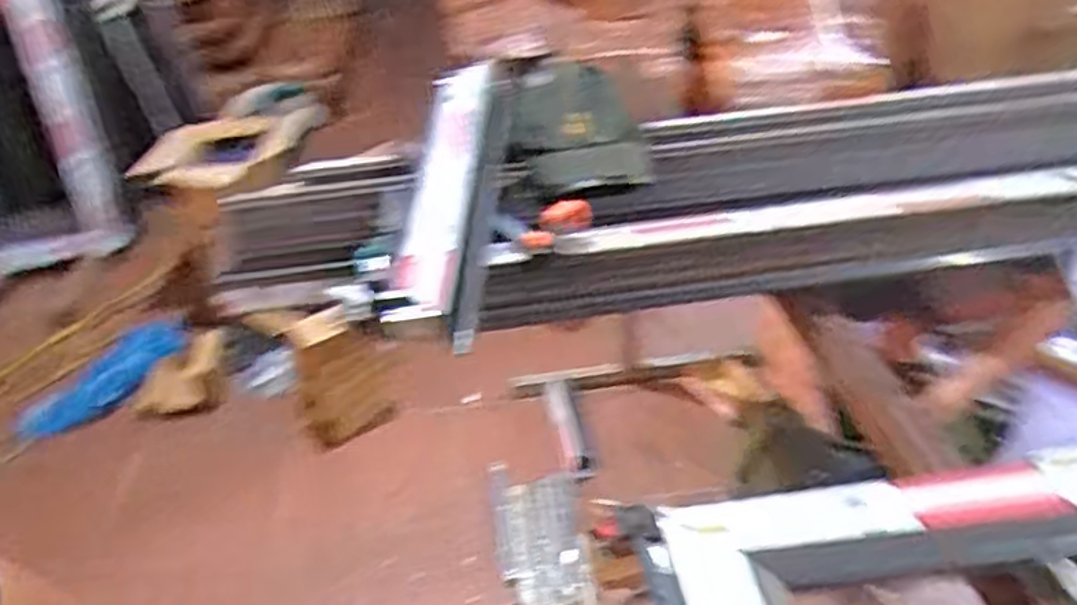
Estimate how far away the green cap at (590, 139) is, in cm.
110.6
